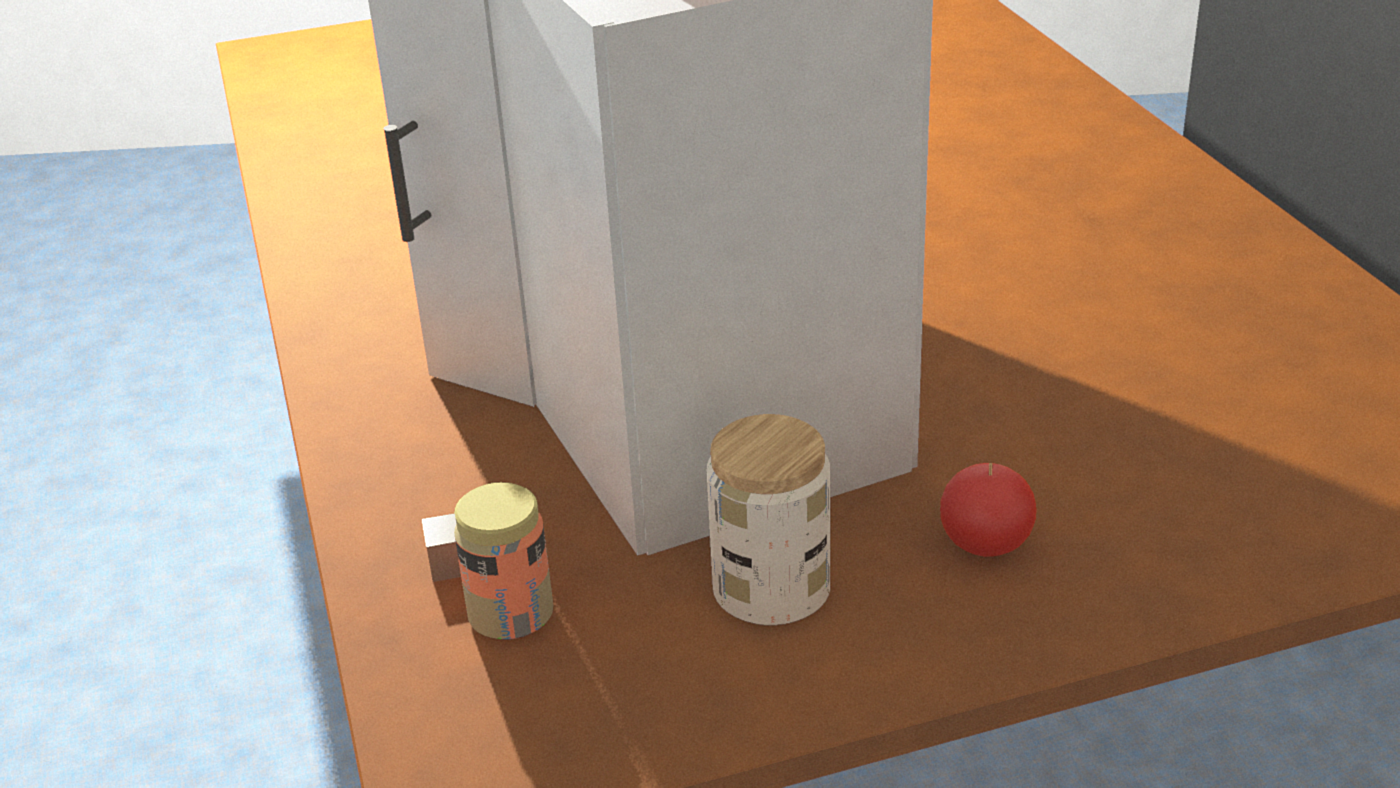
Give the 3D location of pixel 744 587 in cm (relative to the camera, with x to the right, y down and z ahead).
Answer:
(3.3, 14.2, 122.1)

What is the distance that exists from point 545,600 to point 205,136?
3012 millimetres

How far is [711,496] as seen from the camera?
1.205 meters

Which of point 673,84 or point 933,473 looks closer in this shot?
point 673,84

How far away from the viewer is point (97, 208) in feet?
12.155

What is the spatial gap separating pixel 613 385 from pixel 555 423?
0.705ft

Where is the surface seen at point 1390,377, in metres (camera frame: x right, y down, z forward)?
(0.615, -0.015, 1.478)

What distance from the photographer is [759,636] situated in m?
1.233

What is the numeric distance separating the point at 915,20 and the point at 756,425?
31.1 centimetres

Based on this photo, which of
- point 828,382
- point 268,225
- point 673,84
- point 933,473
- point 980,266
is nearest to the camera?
point 673,84

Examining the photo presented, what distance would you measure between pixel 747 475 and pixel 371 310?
625mm

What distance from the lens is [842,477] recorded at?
4.478 feet

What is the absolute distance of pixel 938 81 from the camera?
206.4 cm

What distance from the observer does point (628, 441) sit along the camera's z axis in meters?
1.257

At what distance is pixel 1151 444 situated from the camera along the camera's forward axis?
4.629 feet

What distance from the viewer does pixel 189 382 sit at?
3085 mm

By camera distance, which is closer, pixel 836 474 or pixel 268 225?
pixel 836 474

